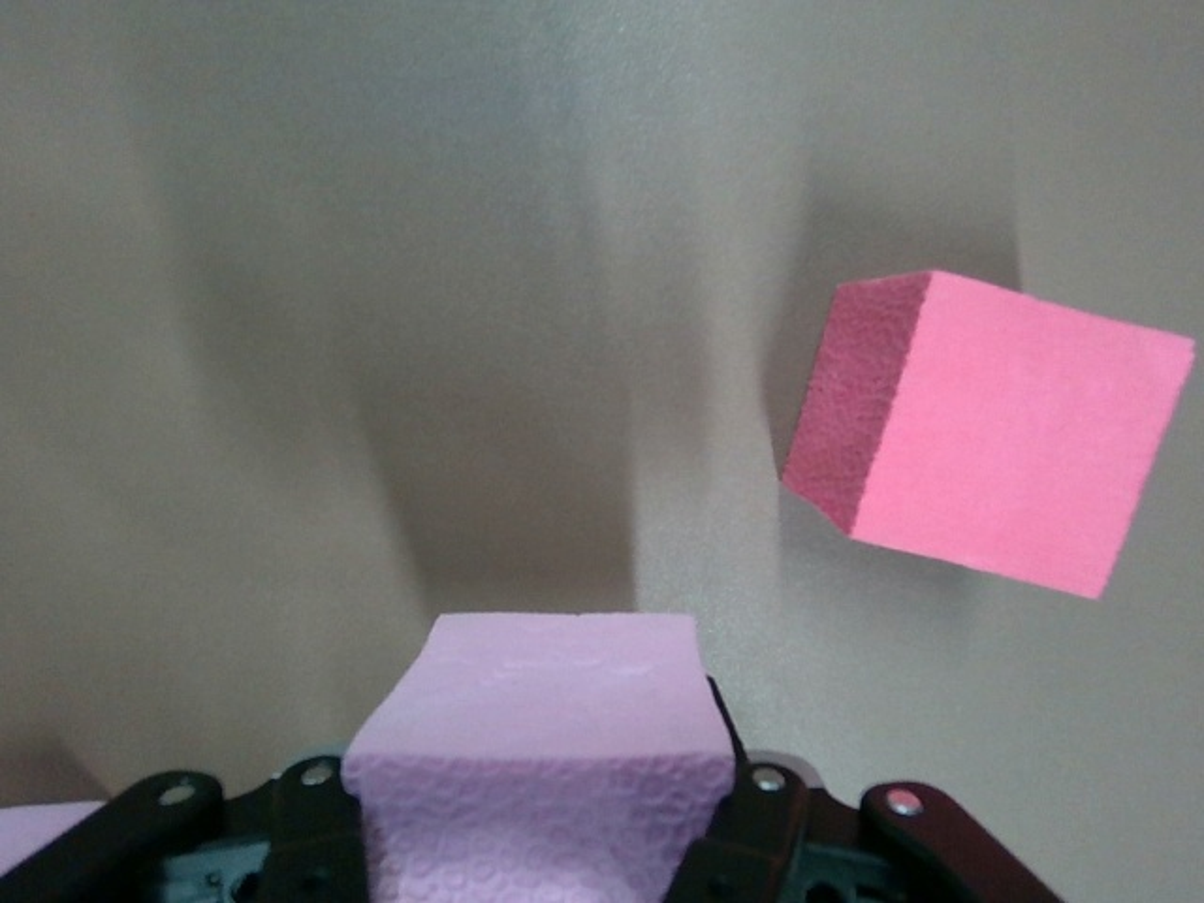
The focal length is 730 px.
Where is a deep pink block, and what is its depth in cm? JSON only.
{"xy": [986, 433], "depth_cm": 15.3}
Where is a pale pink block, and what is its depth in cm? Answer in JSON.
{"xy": [535, 751], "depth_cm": 10.9}
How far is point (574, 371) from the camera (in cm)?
20.9
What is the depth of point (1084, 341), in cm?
15.0
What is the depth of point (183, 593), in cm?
21.9
